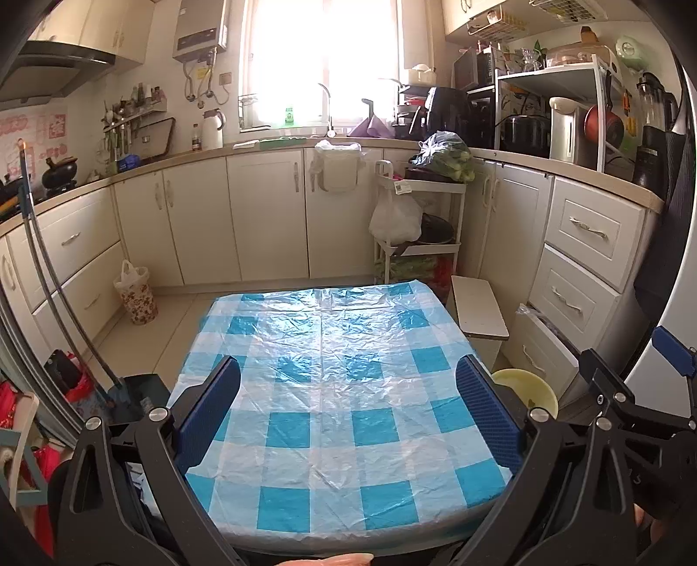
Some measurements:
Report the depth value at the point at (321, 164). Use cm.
104 cm
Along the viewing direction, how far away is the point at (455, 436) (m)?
0.28 m
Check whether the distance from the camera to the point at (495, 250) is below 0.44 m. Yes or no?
no
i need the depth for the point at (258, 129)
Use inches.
58 in
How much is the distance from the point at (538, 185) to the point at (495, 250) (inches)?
14 in
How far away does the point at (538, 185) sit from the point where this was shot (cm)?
66 cm
